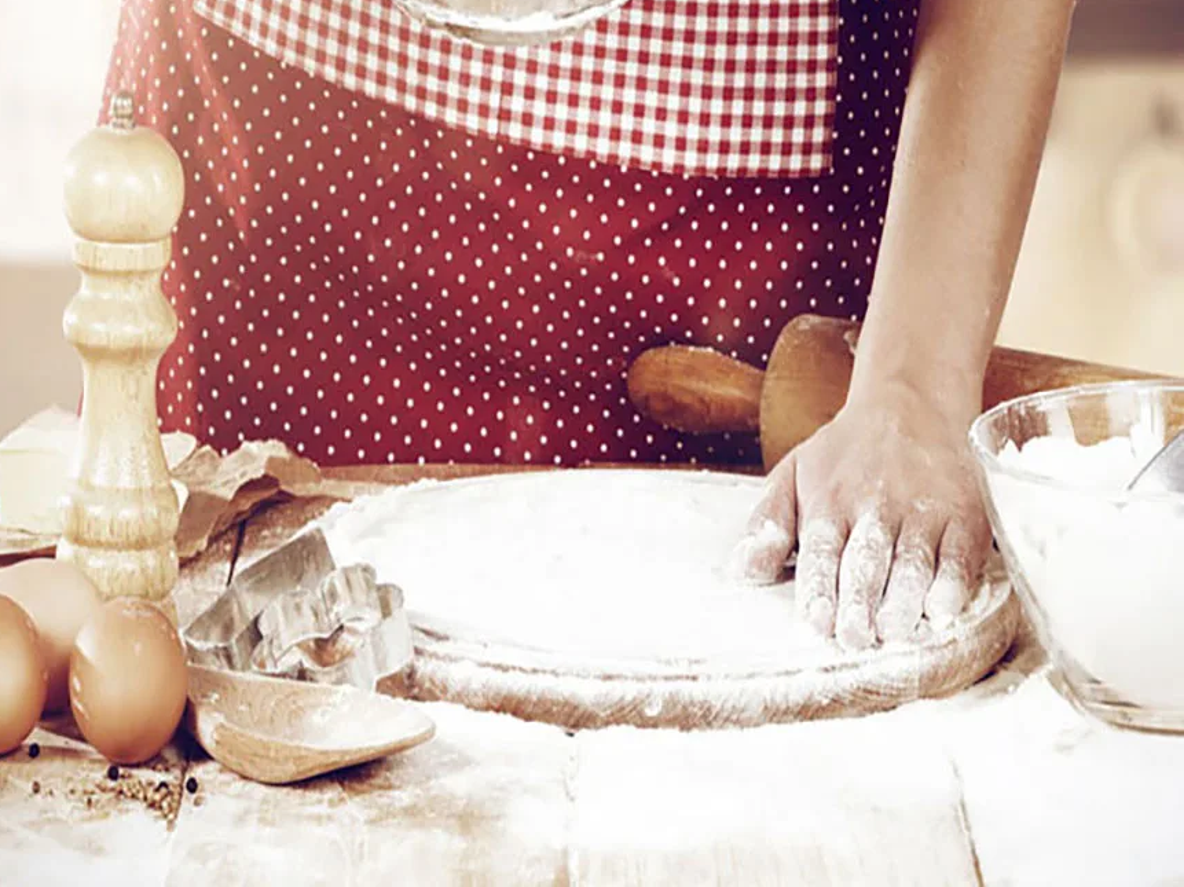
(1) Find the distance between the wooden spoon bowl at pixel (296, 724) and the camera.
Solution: 129 cm
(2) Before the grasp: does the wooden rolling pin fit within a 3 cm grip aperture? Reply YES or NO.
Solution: NO
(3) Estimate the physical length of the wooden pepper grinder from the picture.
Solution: 22 cm
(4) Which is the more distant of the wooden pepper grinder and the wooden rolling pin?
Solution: The wooden rolling pin
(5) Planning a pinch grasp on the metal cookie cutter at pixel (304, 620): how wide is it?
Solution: 7 cm
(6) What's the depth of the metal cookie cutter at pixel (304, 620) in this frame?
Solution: 139 cm
